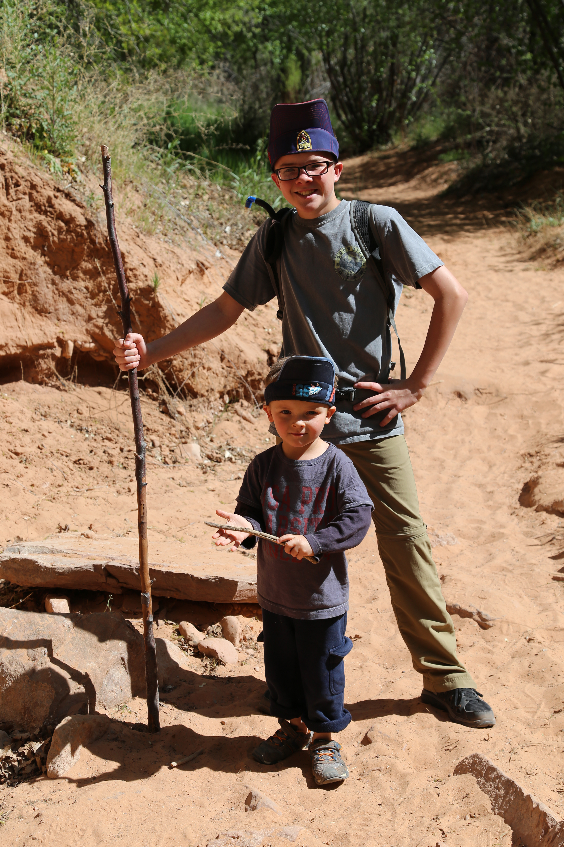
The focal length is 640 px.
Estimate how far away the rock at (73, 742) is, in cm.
217.8
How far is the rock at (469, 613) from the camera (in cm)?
321.7
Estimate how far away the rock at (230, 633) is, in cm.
308.2
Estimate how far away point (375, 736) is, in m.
2.34
